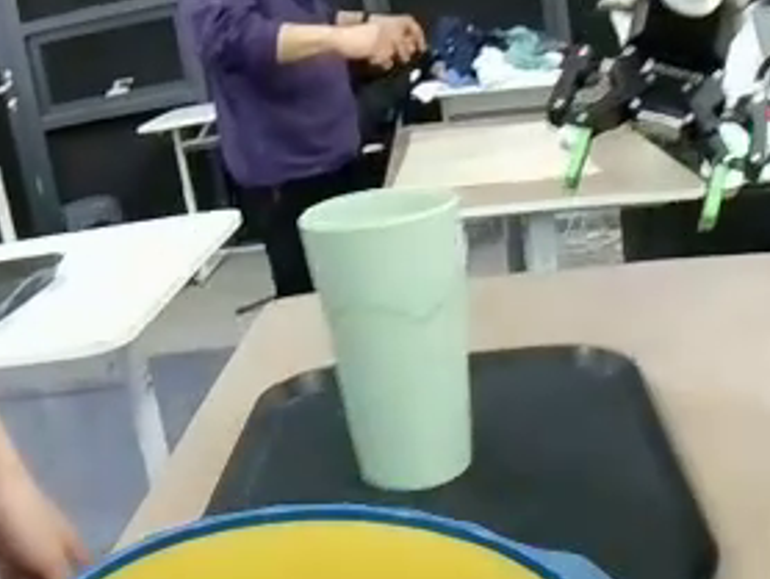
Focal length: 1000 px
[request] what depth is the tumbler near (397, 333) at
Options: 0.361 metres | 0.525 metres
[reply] 0.525 metres
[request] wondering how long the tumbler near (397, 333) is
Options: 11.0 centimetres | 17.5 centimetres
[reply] 17.5 centimetres
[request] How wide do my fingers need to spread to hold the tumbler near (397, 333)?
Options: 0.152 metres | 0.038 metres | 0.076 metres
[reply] 0.076 metres
